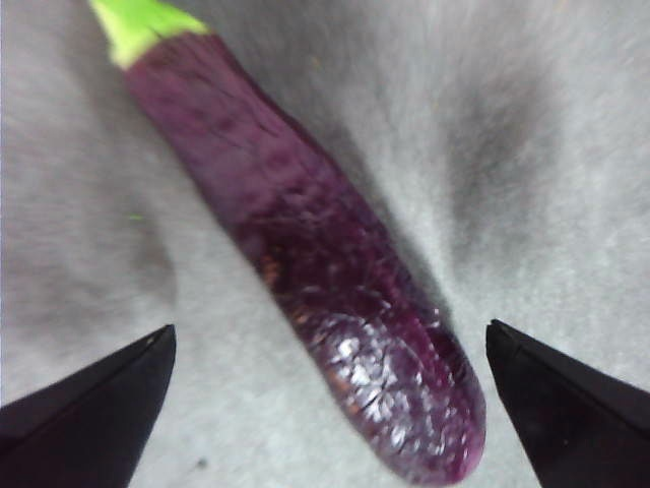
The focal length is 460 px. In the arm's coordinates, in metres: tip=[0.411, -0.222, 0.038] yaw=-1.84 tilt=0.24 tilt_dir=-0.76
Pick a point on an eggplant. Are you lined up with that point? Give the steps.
Eggplant: pixel (396, 368)
Going straight down, the gripper lands at: (332, 337)
Offset right in the image ≈ 0.016 m
Offset up in the image ≈ -0.006 m
Image right, in the arm's axes = (cos(yaw), sin(yaw)) = (cos(-1.84), sin(-1.84)) = (-0.266, -0.964)
Image up, in the arm's axes = (-sin(yaw), cos(yaw)) = (0.964, -0.266)
Move = offset right * image right + offset up * image up = 0.016 * (-0.266, -0.964) + (-0.006) * (0.964, -0.266) = (-0.010, -0.014) m
Goal = tip + move = (0.411, -0.222) + (-0.010, -0.014) = (0.401, -0.236) m
Length of the move = sqrt((-0.010)^2 + (-0.014)^2) = 0.017 m
Lined up (within 0.02 m)? 0.017 < 0.02, so yes
